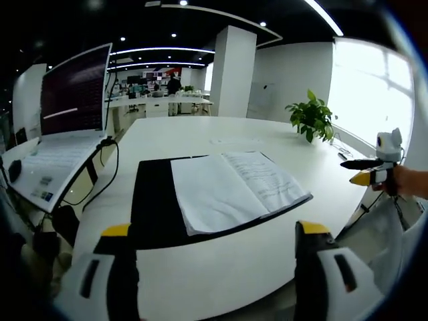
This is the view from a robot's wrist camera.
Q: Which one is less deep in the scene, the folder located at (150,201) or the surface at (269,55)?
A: The folder located at (150,201)
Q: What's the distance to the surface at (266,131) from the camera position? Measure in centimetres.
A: About 96.5 cm
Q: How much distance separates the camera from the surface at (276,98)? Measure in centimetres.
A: About 291.7 cm
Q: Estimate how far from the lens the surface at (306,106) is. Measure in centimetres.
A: About 80.1 cm
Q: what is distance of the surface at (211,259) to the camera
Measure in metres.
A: About 0.196 m
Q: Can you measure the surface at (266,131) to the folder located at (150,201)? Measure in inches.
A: About 35.6 in
